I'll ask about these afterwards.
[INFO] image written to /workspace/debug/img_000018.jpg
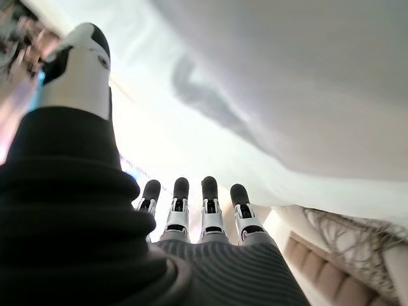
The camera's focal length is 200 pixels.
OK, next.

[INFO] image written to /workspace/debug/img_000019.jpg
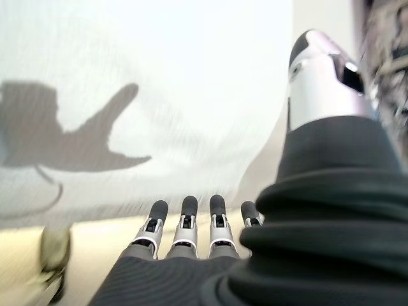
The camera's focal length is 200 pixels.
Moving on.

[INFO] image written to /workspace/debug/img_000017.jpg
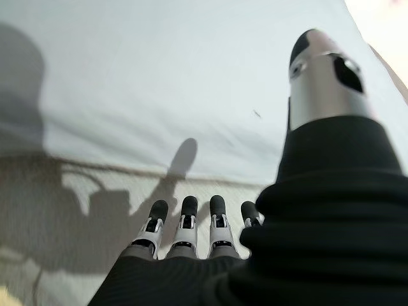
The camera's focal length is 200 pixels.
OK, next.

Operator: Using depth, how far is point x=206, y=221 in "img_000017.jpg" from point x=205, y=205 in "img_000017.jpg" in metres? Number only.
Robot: 0.015
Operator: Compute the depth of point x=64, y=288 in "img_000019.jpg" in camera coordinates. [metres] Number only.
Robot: 0.463
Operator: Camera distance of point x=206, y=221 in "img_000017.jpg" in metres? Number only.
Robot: 0.194
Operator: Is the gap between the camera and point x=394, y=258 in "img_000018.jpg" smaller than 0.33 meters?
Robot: nope
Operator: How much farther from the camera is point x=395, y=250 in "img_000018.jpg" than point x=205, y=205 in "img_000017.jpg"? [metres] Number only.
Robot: 0.463
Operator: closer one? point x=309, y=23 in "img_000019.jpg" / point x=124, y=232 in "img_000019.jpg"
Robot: point x=309, y=23 in "img_000019.jpg"
